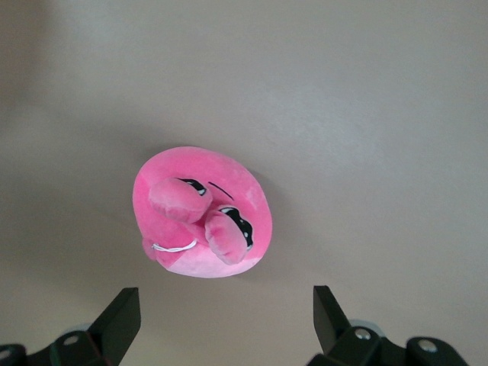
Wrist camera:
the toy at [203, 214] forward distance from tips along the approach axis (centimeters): 10.6
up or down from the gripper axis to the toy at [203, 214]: up
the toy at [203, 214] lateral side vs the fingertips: left
